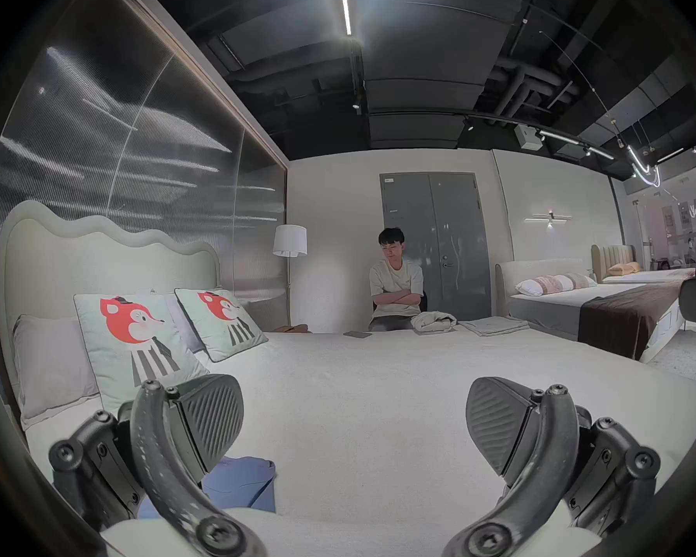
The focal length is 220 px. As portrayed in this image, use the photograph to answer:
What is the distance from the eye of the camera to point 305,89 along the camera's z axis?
2439 mm

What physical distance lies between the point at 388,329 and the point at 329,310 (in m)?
1.44

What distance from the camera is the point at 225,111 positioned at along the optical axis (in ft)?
4.90

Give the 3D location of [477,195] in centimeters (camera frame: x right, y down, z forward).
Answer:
(185.8, -119.3, 267.5)

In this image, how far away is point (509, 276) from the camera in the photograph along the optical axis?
238.9 centimetres

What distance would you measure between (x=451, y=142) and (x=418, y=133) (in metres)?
0.56

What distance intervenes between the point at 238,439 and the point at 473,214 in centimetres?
330.6

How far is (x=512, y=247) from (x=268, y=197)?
3.39 m

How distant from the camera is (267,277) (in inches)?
94.96

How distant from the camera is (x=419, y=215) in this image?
2784mm

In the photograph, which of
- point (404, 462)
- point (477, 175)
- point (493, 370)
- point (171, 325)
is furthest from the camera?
point (477, 175)

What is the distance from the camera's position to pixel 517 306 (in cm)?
212.6

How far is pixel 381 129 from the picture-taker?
2438 mm

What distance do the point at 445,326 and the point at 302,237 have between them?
5.588ft

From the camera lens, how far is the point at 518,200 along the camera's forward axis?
2.55m

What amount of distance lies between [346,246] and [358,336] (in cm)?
183.3

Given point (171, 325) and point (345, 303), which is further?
point (345, 303)

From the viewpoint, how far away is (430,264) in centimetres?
275.1

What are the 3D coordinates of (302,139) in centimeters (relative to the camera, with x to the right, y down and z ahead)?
(-75.2, -221.0, 303.8)

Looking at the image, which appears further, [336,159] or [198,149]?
[336,159]

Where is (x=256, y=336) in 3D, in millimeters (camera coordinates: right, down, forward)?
(-480, 305, 1071)

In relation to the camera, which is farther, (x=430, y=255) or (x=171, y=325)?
(x=430, y=255)

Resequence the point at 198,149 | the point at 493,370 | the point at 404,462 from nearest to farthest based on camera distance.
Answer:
the point at 404,462 → the point at 493,370 → the point at 198,149
